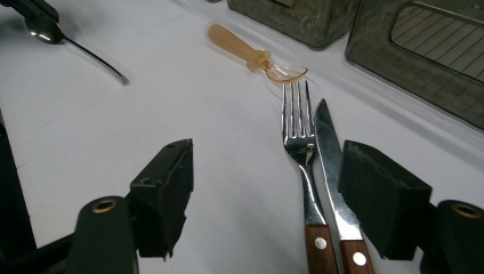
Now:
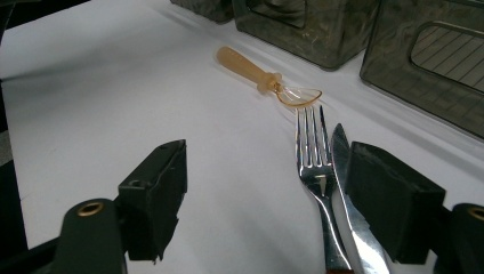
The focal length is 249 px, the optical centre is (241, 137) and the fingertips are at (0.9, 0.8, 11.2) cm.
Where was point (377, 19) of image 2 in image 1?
[361, 1]
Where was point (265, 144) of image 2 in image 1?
[253, 117]
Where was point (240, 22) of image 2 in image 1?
[232, 0]
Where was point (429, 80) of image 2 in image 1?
[408, 60]
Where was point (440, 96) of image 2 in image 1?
[416, 75]
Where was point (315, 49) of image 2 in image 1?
[304, 29]
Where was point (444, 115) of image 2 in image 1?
[419, 93]
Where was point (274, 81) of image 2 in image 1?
[263, 59]
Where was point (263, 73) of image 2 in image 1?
[253, 51]
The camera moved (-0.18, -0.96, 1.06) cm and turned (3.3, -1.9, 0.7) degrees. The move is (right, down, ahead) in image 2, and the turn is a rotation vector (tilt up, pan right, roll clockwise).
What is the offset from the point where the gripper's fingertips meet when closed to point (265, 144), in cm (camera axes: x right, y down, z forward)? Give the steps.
In image 1: (253, 117)
Lens distortion: small
Corrected for the turn = (253, 117) rotated by (-3.3, 1.9, -0.7) degrees = (261, 131)
Disparity in y = 131 − 144 = -13 px
Pixels from centre = 131 − 137 = -6 px
Depth = (focal length × move down − pixels from centre × move ahead) ÷ disparity = (249 × (-0.96) − (-6) × 1.06) ÷ (-13) = (-239.04 − (-6.36)) ÷ (-13) = -232.68 ÷ (-13) = 17.9 cm
Right of the camera = (x − centre x) × depth ÷ focal length = (265 − 241) × 17.9 ÷ 249 = 1.7 cm
Down from the camera = (y − centre y) × depth ÷ focal length = (144 − 137) × 17.9 ÷ 249 = 0.5 cm
From the fingertips = (right, down, depth) − fingertips = (1.7, 0.5, 17.9) − (0.9, 0.8, 11.2) = (0.8, -0.3, 6.7) cm
Between the fingers? no
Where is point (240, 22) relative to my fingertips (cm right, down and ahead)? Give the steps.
In image 1: (232, 0)
Lens distortion: small
Corrected for the turn = (232, 0) rotated by (-3.3, 1.9, -0.7) degrees = (239, 18)
Disparity in y = 18 − 22 = -4 px, too small to triangulate
Depth ≈ 29.4 cm
Right of the camera ≈ -0.1 cm
Down from the camera ≈ -13.8 cm
From the fingertips = (right, down, depth) − fingertips = (-0.1, -13.8, 29.4) − (0.9, 0.8, 11.2) = (-1.0, -14.6, 18.2) cm
Between the fingers? no
